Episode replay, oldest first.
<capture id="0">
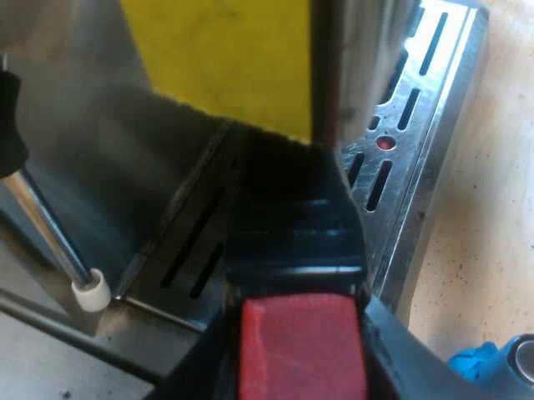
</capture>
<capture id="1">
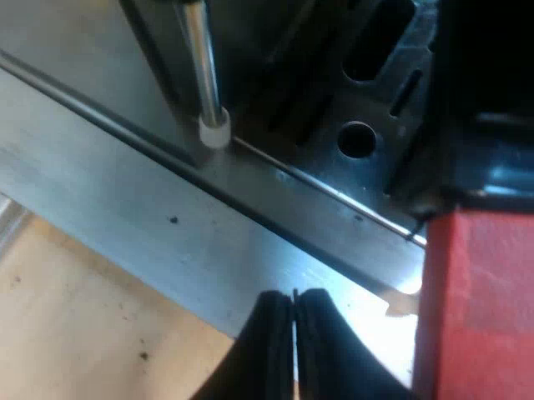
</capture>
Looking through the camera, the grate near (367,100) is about 25.0 centimeters away.
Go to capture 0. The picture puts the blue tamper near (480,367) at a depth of 24.6 centimeters.
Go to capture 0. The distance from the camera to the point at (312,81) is 6.3 centimeters.
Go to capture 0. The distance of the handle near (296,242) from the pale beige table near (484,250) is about 25.4 centimeters.
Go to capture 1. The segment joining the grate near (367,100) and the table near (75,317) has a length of 19.0 centimeters.
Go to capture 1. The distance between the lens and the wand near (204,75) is 17.0 centimeters.
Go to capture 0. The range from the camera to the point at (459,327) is 28.7 centimeters.
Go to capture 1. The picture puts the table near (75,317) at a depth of 27.3 centimeters.
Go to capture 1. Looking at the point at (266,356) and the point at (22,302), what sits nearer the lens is the point at (266,356).
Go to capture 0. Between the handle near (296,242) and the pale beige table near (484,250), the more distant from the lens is the pale beige table.
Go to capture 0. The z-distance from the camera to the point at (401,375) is 7.9 centimeters.
